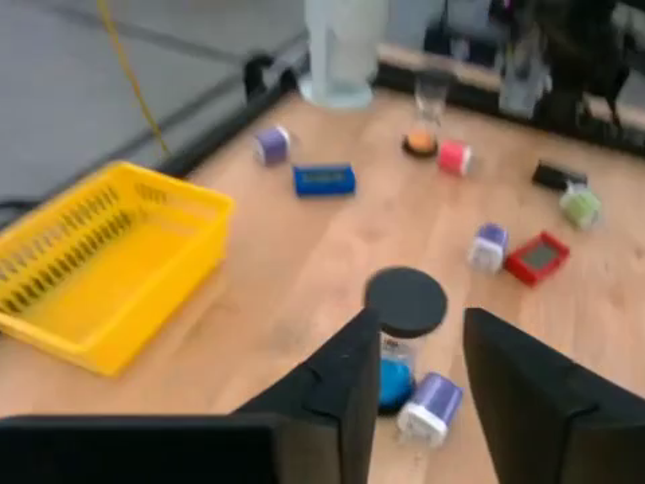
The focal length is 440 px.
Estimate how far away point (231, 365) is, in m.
0.299
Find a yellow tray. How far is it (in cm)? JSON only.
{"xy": [78, 280], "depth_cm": 32.8}
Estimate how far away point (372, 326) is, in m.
0.093
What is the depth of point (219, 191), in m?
0.432
